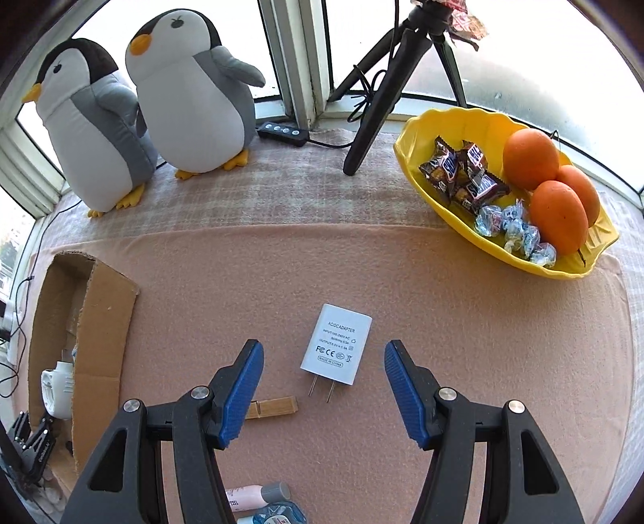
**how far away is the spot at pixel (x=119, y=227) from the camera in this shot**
Approx. 0.253 m.

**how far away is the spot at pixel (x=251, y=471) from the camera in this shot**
Approx. 0.143 m.

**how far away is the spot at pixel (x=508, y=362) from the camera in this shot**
Approx. 0.154 m.

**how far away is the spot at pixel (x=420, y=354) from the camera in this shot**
Approx. 0.167 m.

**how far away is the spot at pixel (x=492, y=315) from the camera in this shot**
Approx. 0.170 m.

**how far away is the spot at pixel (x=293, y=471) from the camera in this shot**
Approx. 0.142 m.

